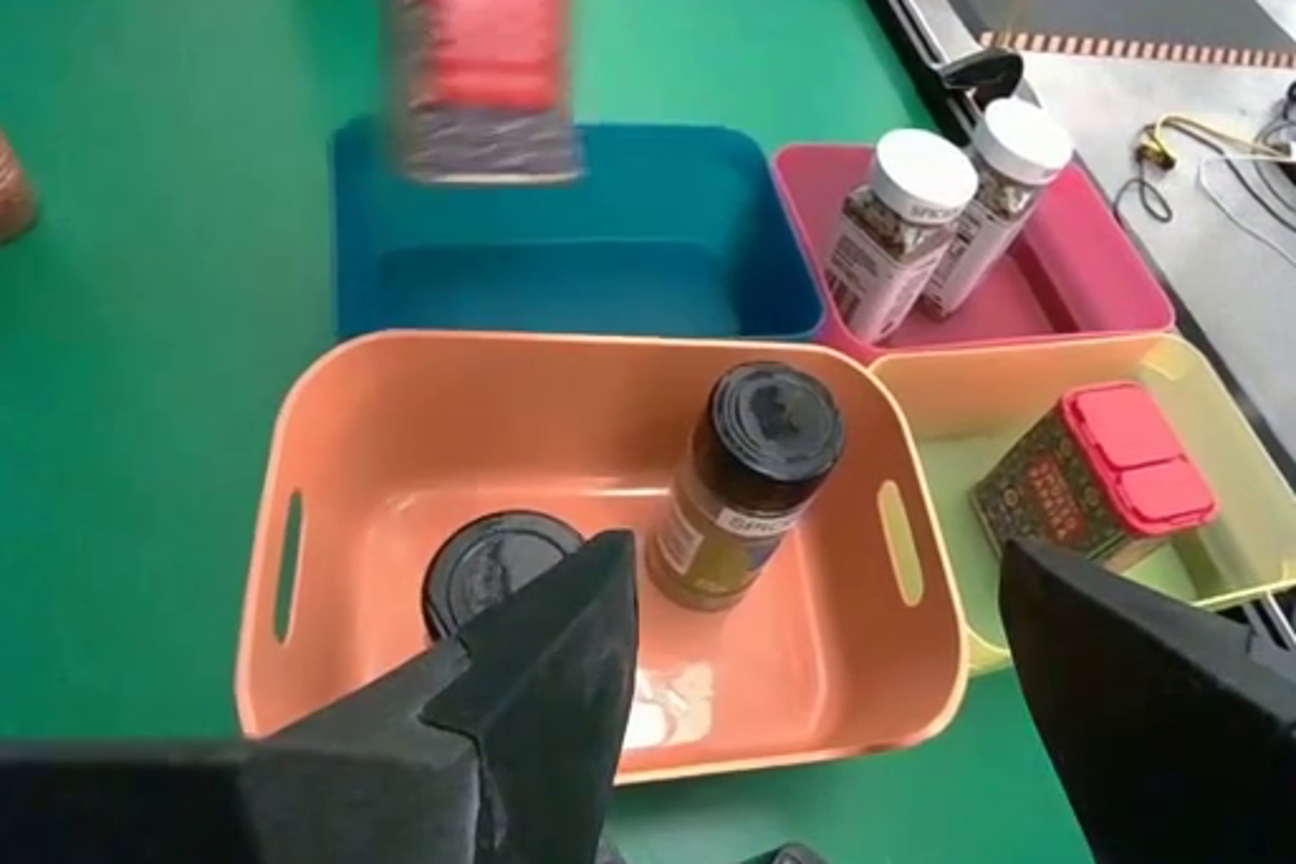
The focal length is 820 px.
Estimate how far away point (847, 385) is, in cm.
31.4
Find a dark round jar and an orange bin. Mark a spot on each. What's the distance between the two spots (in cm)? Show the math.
Dark round jar: at (766, 443), depth ≈ 24.8 cm
Orange bin: at (445, 430), depth ≈ 30.4 cm
Gap in the image plane ≈ 11.8 cm
Depth gap = 30.4 - 24.8 = 5.6 cm
Straight-line distance = sqrt(gap in the image plane^2 + depth gap^2) = sqrt(11.8^2 + 5.6^2) = 13.1 cm
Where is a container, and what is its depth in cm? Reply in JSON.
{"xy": [973, 395], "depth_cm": 37.4}
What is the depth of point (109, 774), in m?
0.035
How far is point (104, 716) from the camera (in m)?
0.260
